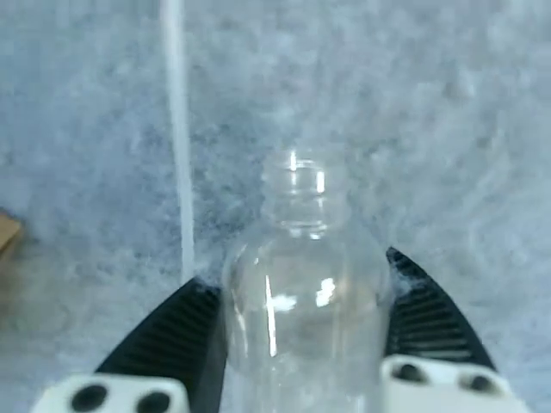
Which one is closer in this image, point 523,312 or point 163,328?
point 163,328

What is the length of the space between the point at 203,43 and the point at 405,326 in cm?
9.1

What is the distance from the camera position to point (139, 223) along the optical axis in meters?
0.121

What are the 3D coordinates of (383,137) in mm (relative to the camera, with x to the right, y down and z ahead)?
(27, -17, 99)

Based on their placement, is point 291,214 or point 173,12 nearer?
point 173,12

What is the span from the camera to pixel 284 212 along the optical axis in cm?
12.7

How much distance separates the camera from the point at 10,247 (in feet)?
0.369

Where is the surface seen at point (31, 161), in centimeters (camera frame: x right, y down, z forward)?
(-6.8, -1.2, 10.9)

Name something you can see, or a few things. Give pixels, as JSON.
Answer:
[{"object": "clear bottle", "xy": [299, 202]}]

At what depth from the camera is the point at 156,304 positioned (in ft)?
0.474

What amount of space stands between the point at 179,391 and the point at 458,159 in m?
0.089

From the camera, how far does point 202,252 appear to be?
5.00 inches

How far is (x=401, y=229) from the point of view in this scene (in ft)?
0.383

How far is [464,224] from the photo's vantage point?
11.4 centimetres

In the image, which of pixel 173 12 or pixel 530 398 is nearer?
pixel 173 12

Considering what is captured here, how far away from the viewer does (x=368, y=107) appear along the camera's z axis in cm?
9.4

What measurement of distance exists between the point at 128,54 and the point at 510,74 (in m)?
0.087

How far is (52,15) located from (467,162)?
10.5cm
